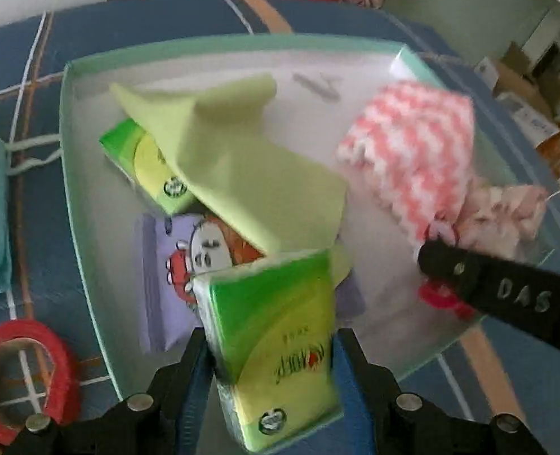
I'm wondering how far the lime cloth located at (227,155) is from the mint-rimmed white tray located at (69,177).
(1) 54 mm
(2) 38 mm
(3) 77 mm
(4) 110 mm
Answer: 3
Which is the far one, the purple cartoon pack located at (170,268) or the green tissue pack located at (278,347)?
(1) the green tissue pack
(2) the purple cartoon pack
Answer: 2
How far away from the viewer does the spot at (559,236) sit?
(1) 969 mm
(2) 628 mm
(3) 407 mm
(4) 264 mm
Answer: 4
What's the distance from my viewpoint to the mint-rimmed white tray located at (69,177)?
(1) 138 mm
(2) 234 mm
(3) 399 mm
Answer: 1
How far back from the lens is the lime cloth located at (227,155)?
(1) 358 mm
(2) 165 mm
(3) 243 mm
Answer: 2
